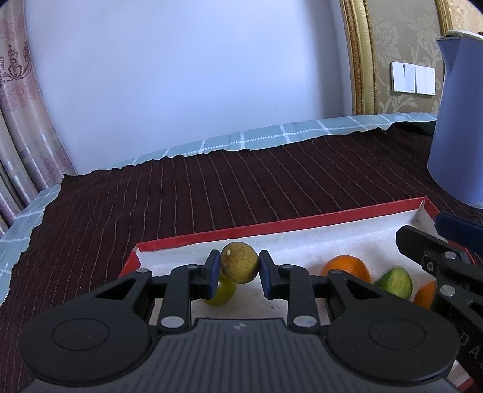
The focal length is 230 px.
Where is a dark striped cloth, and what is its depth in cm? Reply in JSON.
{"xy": [101, 213], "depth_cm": 34.1}
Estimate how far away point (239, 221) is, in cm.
26.3
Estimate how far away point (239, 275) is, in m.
0.129
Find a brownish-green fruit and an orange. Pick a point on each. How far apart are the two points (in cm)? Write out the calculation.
Brownish-green fruit: at (238, 262), depth ≈ 13.2 cm
Orange: at (349, 264), depth ≈ 14.5 cm
Gap across the image ≈ 8.0 cm
Depth gap = 14.5 - 13.2 = 1.3 cm
Total distance = √(gap across the image² + depth gap²) = √(8.0² + 1.3²) = 8.1 cm
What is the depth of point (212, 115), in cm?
70.8
